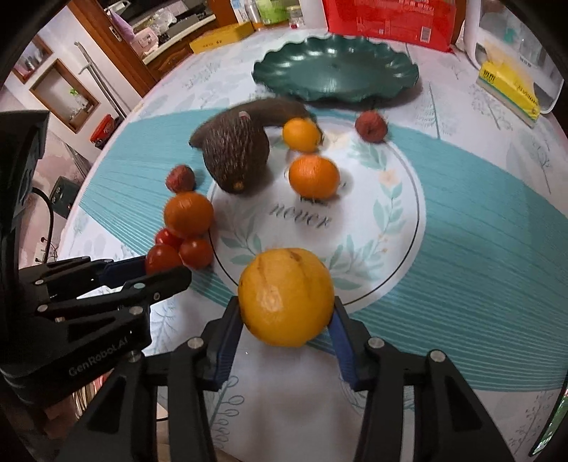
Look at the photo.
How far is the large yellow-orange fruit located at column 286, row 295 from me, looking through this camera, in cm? Approximately 9.8 cm.
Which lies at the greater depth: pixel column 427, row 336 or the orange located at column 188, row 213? The orange located at column 188, row 213 is further.
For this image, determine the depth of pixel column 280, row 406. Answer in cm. Roughly 13.3 cm.
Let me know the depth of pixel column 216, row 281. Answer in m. Its depth is about 0.178 m.
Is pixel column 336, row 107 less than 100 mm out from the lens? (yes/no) No
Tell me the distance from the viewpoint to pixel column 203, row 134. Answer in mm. About 215 mm from the camera.
